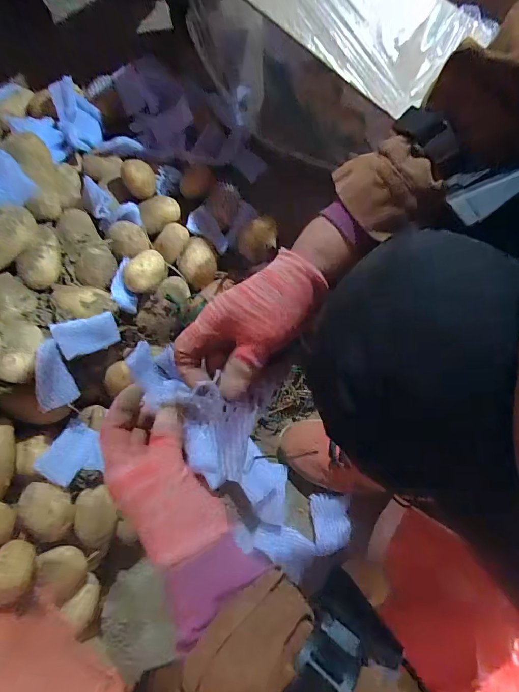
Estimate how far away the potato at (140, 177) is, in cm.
67.7
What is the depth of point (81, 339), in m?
0.59
